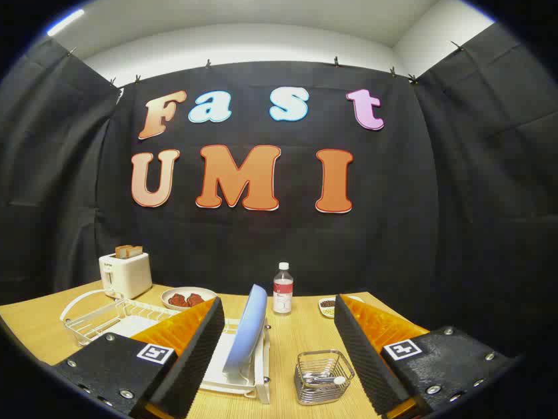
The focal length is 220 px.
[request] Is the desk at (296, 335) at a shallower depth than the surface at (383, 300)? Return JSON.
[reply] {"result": true}
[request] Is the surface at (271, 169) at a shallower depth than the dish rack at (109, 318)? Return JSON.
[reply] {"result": false}
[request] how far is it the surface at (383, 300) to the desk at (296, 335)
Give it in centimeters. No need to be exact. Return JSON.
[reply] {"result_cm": 54}
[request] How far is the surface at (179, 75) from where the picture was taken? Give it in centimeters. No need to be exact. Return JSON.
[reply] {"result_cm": 97}
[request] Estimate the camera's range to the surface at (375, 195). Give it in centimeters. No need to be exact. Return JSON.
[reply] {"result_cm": 85}
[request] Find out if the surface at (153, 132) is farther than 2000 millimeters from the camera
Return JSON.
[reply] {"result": false}
